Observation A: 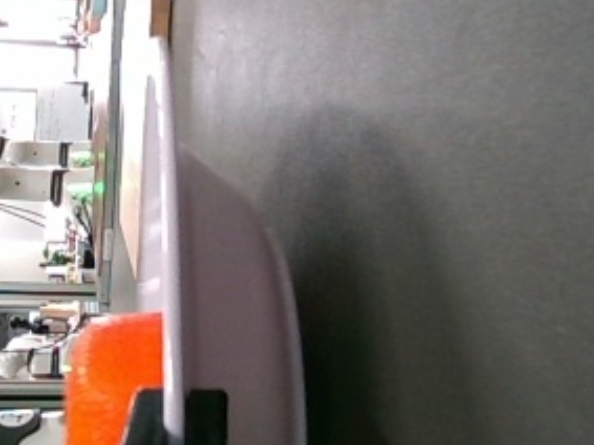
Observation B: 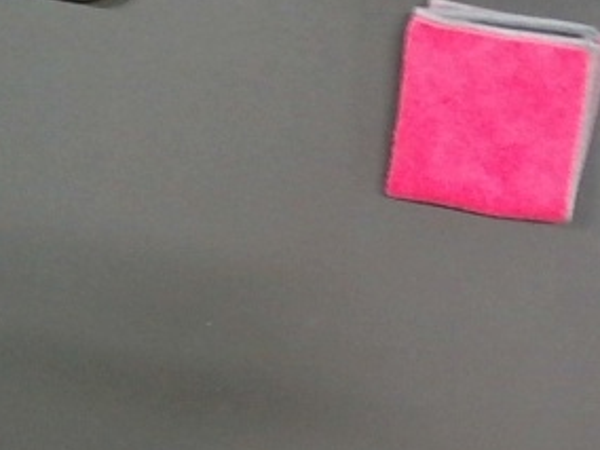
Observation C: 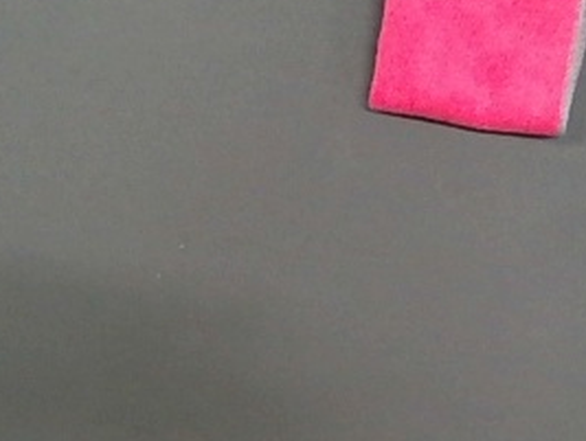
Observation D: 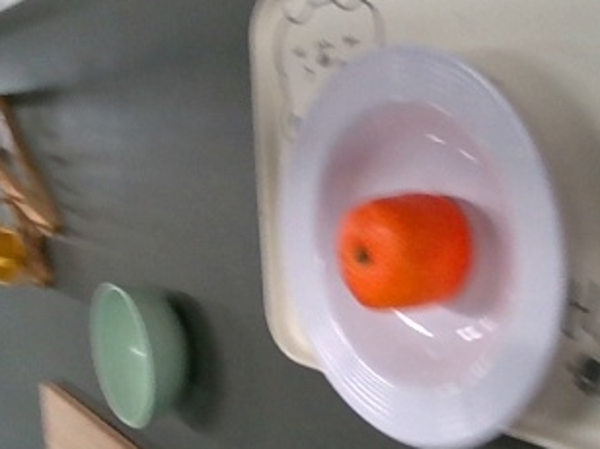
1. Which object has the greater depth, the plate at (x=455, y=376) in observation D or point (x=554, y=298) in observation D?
the plate at (x=455, y=376) in observation D
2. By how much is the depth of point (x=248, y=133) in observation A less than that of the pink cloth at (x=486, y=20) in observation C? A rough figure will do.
16 cm
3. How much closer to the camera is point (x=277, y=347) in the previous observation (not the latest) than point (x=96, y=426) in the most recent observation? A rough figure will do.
35 cm
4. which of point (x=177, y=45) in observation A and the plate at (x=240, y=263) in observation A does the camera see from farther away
point (x=177, y=45) in observation A
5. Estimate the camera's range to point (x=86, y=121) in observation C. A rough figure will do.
57 cm
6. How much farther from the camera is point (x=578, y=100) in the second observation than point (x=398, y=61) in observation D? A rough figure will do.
9 cm
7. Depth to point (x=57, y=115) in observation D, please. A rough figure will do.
96 cm
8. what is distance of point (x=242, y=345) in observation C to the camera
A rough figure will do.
57 cm
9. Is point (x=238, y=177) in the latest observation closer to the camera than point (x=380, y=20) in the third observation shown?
no
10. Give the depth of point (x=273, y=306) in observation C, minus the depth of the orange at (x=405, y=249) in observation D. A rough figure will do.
18 cm
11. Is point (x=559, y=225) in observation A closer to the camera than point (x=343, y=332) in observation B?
yes
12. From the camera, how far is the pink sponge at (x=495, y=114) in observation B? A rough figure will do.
51 cm
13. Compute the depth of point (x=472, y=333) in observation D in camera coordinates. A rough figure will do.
41 cm
